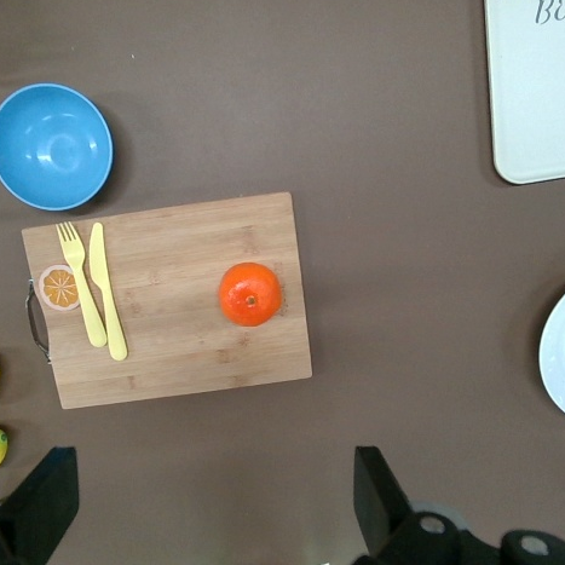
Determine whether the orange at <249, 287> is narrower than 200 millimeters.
Yes.
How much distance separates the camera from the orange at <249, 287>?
Its depth is about 521 millimeters.
